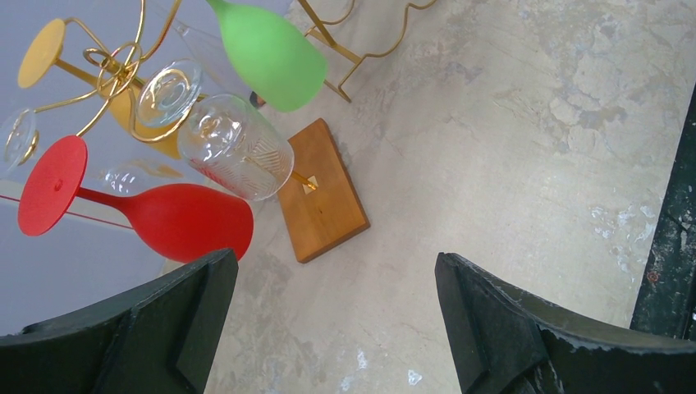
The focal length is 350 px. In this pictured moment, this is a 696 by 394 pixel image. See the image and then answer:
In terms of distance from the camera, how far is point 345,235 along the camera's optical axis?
0.502 meters

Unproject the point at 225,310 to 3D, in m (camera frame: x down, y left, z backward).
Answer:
(0.043, 0.050, -0.137)

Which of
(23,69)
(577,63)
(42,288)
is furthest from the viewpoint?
(42,288)

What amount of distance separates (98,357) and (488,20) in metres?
0.605

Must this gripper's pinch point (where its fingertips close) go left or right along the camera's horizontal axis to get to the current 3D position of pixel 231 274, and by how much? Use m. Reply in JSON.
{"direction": "left", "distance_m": 0.042}

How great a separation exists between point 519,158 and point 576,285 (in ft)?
0.534

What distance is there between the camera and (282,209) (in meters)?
0.561

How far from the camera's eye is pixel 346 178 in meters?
0.526

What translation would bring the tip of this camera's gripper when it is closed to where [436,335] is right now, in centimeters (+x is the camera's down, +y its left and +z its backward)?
(13.6, -10.6, -27.0)

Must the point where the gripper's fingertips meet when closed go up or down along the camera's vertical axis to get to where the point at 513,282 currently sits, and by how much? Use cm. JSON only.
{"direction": "down", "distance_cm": 7.0}

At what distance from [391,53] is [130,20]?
41.5 cm

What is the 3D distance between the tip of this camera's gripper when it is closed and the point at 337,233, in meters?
0.355

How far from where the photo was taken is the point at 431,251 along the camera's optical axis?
1.487 ft

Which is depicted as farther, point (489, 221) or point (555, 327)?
point (489, 221)

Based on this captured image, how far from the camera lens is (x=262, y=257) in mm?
574

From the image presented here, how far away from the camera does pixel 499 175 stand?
0.447 metres

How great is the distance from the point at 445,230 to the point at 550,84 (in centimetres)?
23.4

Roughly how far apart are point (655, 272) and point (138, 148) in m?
0.731

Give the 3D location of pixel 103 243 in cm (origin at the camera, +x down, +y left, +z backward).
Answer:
(7.3, 42.3, -59.0)

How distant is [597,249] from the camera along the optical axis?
0.374 metres

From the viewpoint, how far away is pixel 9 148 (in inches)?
11.98

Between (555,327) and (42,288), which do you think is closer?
(555,327)

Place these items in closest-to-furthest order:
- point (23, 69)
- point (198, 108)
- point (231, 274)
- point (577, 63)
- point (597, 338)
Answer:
point (597, 338), point (231, 274), point (198, 108), point (23, 69), point (577, 63)

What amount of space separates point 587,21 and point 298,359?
598 mm

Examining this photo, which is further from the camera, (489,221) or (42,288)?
(42,288)

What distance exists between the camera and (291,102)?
38.0 cm

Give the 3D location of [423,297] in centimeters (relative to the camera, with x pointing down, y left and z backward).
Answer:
(12.1, -8.8, -43.9)
